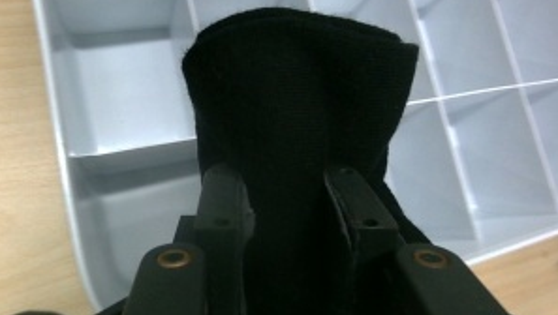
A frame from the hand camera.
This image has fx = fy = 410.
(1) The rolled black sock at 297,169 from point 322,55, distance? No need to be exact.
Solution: 1 in
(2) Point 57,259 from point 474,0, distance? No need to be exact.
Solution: 11 in
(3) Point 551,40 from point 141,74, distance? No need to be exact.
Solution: 11 in
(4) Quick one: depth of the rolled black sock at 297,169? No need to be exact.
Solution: 4 in
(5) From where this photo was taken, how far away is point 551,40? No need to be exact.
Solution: 11 in
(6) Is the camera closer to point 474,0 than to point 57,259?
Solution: No
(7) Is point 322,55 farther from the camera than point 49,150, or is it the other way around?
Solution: Point 49,150
